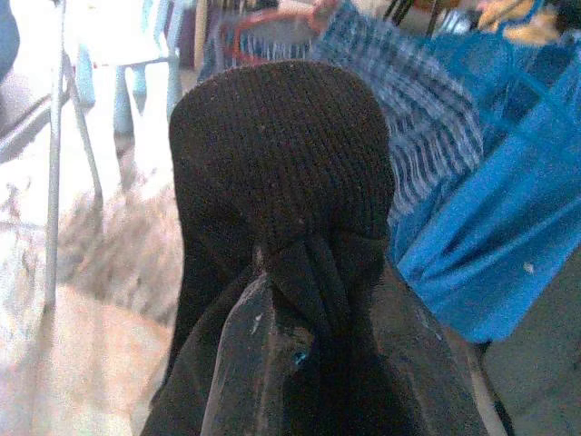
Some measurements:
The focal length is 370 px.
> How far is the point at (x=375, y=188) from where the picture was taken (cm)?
about 7.3 cm
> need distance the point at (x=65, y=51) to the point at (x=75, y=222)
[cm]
about 46.6 cm
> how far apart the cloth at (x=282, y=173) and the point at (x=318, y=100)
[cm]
about 1.8 cm
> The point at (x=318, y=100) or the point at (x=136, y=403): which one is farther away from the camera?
the point at (x=136, y=403)
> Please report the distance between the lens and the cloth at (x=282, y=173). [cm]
about 6.9 cm
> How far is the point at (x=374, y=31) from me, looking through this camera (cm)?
about 44.1 cm
